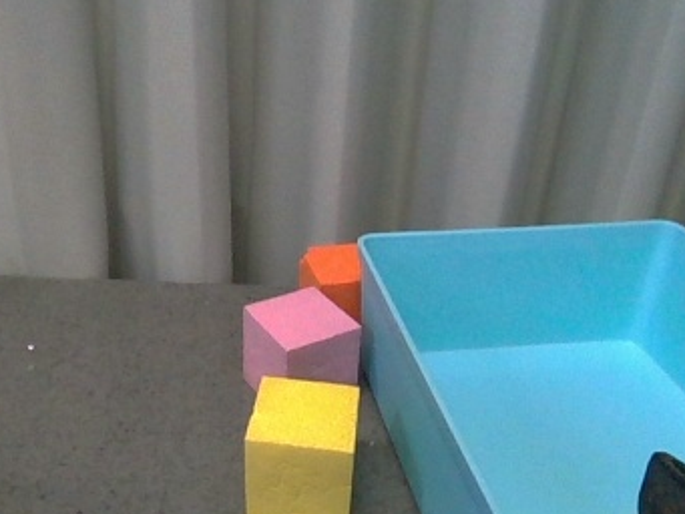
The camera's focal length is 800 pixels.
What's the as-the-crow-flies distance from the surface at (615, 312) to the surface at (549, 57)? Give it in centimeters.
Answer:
~20.5 cm
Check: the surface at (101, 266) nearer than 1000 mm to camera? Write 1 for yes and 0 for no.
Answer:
1
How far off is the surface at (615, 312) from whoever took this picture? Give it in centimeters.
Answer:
~64.9 cm
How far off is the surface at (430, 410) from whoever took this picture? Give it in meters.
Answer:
~0.428 m
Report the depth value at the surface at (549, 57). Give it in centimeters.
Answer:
~65.6 cm
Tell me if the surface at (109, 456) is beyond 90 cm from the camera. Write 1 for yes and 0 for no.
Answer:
0
